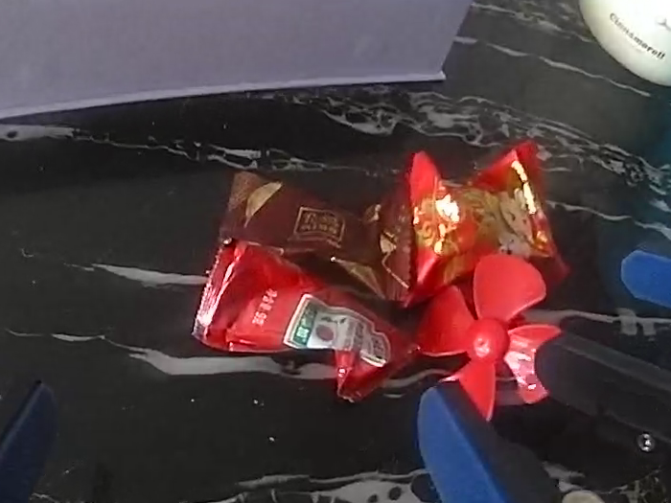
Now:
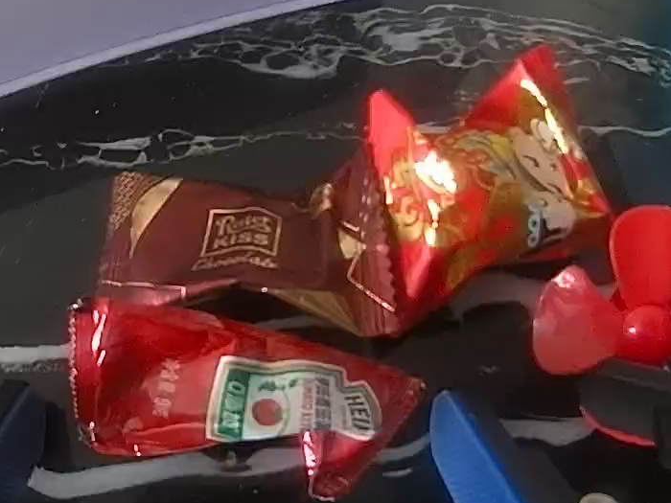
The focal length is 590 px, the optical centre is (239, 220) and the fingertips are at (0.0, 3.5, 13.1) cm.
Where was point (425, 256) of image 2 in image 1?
[432, 258]
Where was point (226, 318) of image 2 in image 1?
[307, 273]
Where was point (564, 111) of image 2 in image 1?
[537, 187]
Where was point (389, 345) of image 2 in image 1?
[401, 314]
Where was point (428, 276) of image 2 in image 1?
[432, 271]
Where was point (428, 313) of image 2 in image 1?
[429, 296]
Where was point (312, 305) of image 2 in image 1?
[360, 274]
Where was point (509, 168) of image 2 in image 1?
[494, 215]
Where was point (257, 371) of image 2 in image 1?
[322, 308]
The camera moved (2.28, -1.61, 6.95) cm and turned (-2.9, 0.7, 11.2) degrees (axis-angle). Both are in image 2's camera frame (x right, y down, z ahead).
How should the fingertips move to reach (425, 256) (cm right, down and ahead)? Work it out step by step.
Same point in image 1: (432, 258)
Lens distortion: small
Corrected for the turn = (432, 258) rotated by (2.9, -0.7, -11.2) degrees = (425, 191)
Parallax in y = 191 - 256 = -65 px
Pixels from centre = 191 - 220 = -29 px
Depth = (focal length * move down - pixels from centre * move ahead) / parallax = (590 * (-1.61) - (-29) * 6.95) / (-65) = (-949.9 - (-201.55)) / (-65) = -748.35 / (-65) = 11.5 cm
Right of the camera = (x - centre x) * depth / focal length = (425 - 239) * 11.5 / 590 = 3.6 cm
Down from the camera = (y - centre y) * depth / focal length = (256 - 220) * 11.5 / 590 = 0.7 cm
From the fingertips = (right, down, depth) - fingertips = (3.6, 0.7, 11.5) - (0.0, 3.5, 13.1) = (3.6, -2.8, -1.6) cm
Between the fingers? no
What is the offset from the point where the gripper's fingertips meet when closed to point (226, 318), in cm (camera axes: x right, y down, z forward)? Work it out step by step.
Same point in image 1: (307, 273)
Lens distortion: small
Corrected for the turn = (307, 273) rotated by (2.9, -0.7, -11.2) degrees = (306, 230)
Parallax in y = 230 - 318 = -88 px
Pixels from centre = 230 - 220 = 10 px
Depth = (focal length * move down - pixels from centre * move ahead) / parallax = (590 * (-1.61) - 10 * 6.95) / (-88) = (-949.9 - 69.5) / (-88) = -1019.4 / (-88) = 11.6 cm
Right of the camera = (x - centre x) * depth / focal length = (226 - 239) * 11.6 / 590 = -0.3 cm
Down from the camera = (y - centre y) * depth / focal length = (318 - 220) * 11.6 / 590 = 1.9 cm
From the fingertips = (right, down, depth) - fingertips = (-0.3, 1.9, 11.6) - (0.0, 3.5, 13.1) = (-0.3, -1.6, -1.5) cm
Between the fingers? no
